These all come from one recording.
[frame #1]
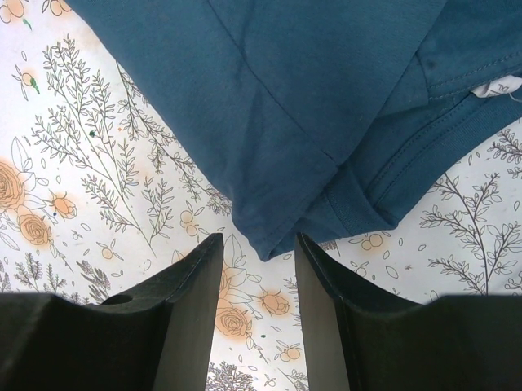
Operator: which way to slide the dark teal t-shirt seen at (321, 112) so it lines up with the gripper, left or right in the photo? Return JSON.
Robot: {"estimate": "left"}
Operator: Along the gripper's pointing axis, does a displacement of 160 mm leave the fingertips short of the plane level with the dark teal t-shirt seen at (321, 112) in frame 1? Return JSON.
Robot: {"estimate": false}
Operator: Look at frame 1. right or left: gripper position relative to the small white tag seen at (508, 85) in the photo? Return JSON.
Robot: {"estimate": "left"}
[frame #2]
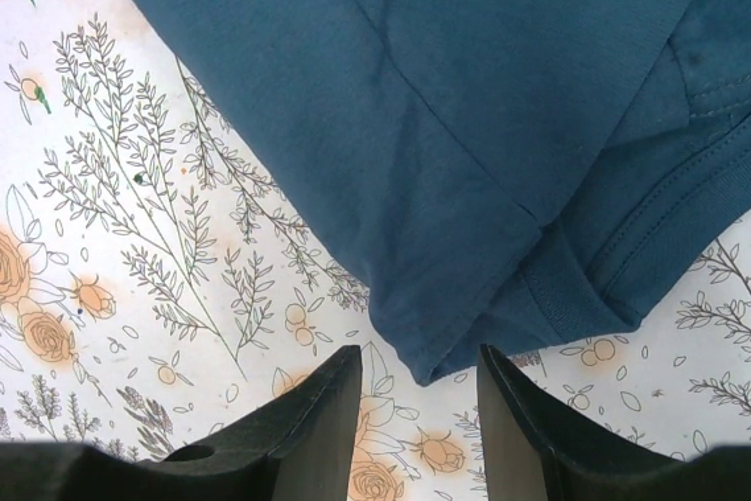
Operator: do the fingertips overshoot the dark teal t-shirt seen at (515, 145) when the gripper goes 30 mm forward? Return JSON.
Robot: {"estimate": false}
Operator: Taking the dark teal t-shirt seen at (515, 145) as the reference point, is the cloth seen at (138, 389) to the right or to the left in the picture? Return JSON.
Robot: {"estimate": "left"}
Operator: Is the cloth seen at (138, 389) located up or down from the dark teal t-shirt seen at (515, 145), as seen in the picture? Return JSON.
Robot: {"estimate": "down"}
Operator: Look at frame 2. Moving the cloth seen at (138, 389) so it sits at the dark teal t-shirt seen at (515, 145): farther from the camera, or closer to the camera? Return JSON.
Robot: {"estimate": "closer"}
